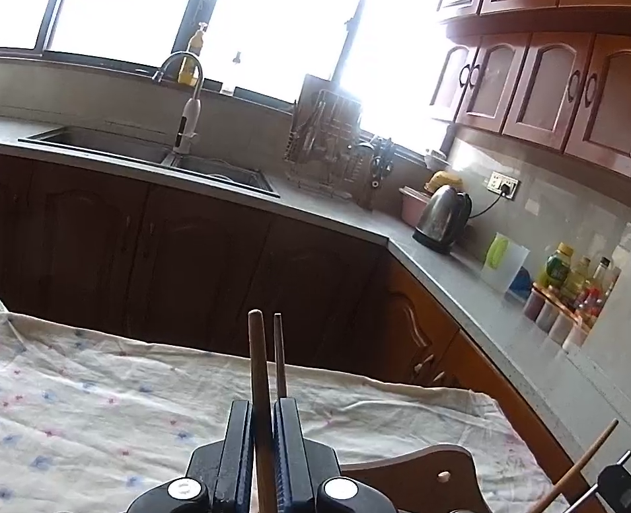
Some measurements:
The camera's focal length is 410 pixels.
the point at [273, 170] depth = 5 ft
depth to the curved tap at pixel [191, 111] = 4 ft
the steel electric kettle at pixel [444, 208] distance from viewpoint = 4 ft
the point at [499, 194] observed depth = 5 ft
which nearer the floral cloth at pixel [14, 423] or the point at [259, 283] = The floral cloth at pixel [14, 423]
